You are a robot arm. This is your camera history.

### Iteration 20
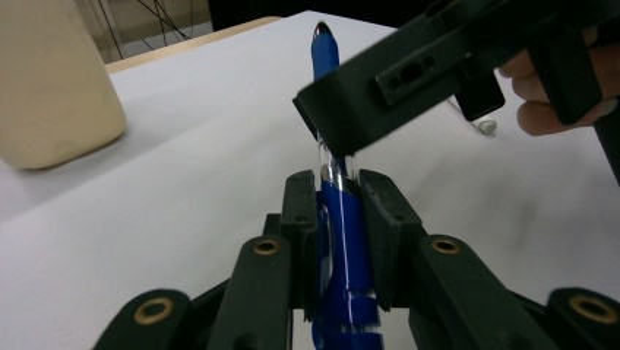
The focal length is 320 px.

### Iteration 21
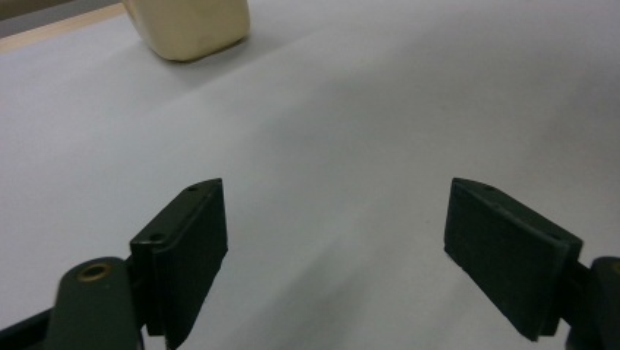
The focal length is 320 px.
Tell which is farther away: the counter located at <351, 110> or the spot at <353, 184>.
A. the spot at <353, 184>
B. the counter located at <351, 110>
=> B. the counter located at <351, 110>
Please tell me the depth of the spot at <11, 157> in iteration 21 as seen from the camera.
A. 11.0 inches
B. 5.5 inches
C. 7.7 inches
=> C. 7.7 inches
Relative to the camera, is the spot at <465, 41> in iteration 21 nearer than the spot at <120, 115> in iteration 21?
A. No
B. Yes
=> A. No
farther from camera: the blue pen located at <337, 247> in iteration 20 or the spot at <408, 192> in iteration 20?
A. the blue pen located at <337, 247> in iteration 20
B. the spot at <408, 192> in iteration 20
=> B. the spot at <408, 192> in iteration 20
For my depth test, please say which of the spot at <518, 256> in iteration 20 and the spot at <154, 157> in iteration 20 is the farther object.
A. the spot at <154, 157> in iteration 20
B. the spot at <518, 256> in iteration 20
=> A. the spot at <154, 157> in iteration 20
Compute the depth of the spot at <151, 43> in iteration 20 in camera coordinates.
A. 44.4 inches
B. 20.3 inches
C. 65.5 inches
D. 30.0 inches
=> C. 65.5 inches
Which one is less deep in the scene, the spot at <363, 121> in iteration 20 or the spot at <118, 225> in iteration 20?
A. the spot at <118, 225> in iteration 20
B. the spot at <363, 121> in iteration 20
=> B. the spot at <363, 121> in iteration 20
